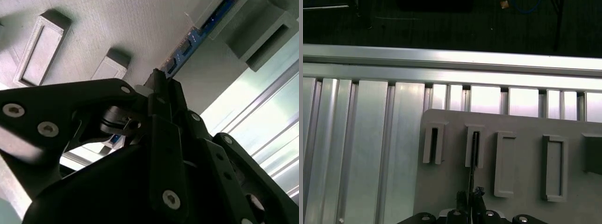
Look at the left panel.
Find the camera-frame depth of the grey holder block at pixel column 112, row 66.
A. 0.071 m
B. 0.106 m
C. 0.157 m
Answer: C. 0.157 m
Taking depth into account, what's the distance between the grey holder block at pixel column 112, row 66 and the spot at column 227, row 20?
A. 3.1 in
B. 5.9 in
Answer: A. 3.1 in
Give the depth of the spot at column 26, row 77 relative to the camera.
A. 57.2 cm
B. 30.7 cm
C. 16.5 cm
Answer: C. 16.5 cm
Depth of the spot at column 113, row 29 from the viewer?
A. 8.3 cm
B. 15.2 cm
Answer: B. 15.2 cm
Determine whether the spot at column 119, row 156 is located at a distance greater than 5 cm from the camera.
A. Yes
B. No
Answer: A. Yes
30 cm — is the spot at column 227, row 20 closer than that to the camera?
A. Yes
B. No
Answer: A. Yes
